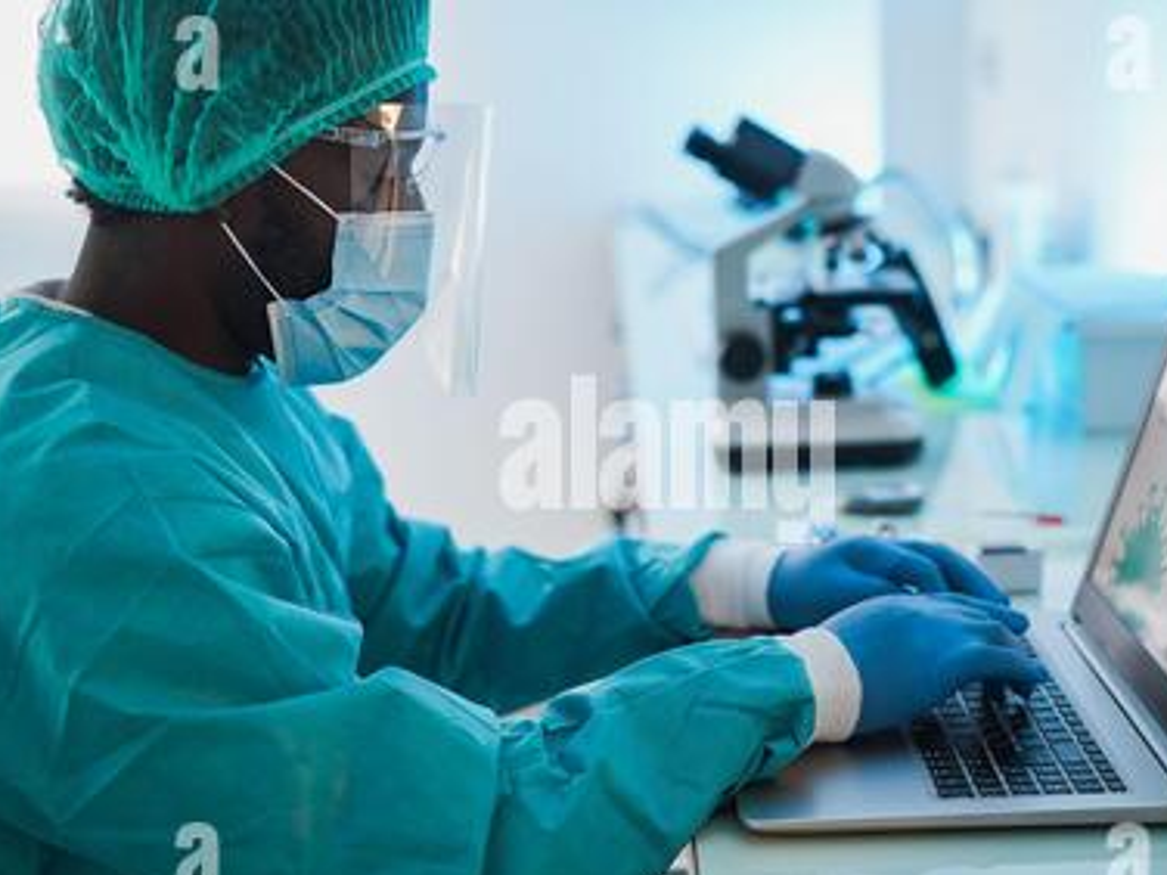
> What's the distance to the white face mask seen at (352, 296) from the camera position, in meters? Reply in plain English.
I'd estimate 1.75 meters.
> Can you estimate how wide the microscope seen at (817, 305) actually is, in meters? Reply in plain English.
Approximately 0.22 meters.
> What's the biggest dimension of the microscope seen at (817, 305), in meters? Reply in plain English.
My estimate is 0.38 meters.
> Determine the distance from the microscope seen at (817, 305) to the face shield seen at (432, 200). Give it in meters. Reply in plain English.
I'd say 0.85 meters.
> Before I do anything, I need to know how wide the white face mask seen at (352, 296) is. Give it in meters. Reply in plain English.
roughly 0.15 meters
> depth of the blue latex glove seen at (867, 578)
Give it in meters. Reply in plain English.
It's 1.84 meters away.
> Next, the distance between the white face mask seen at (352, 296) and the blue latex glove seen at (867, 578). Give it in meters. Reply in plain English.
Close to 0.42 meters.
